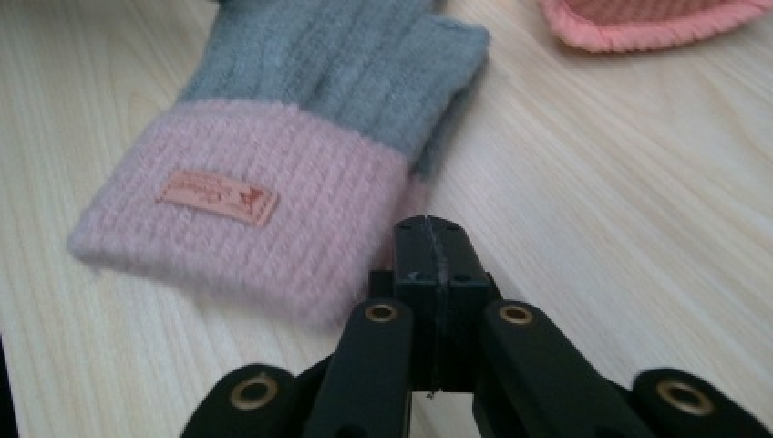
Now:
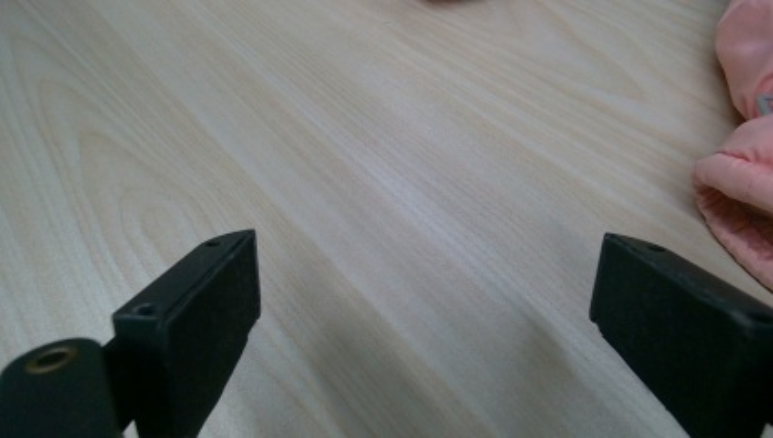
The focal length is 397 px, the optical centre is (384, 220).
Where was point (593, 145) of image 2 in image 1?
[745, 293]
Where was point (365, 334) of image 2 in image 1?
out of view
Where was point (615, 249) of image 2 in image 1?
on the gripper
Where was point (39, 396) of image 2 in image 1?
on the gripper
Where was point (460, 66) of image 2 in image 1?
[589, 152]
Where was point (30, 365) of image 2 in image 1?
on the gripper
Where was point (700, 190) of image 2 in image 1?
out of view
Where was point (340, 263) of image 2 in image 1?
hidden
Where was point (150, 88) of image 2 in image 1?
hidden
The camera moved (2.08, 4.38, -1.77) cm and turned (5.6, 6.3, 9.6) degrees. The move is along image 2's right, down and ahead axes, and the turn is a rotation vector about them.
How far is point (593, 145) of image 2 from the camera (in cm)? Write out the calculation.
Same point in image 1: (745, 293)
Lens distortion: small
Without the rotation = (745, 293) rotated by (-5.6, -6.3, -9.6) degrees = (686, 272)
Disparity in y = 272 - 145 = 127 px
Pixels from centre = 272 - 220 = 52 px
Depth = (focal length * move down - pixels from centre * move ahead) / disparity = (397 * 4.38 - 52 * (-1.77)) / 127 = (1738.86 - (-92.04)) / 127 = 1830.9 / 127 = 14.4 cm
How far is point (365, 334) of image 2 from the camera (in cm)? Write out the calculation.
Same point in image 1: out of view, so can't triangulate
Depth by eye ~ 11.8 cm
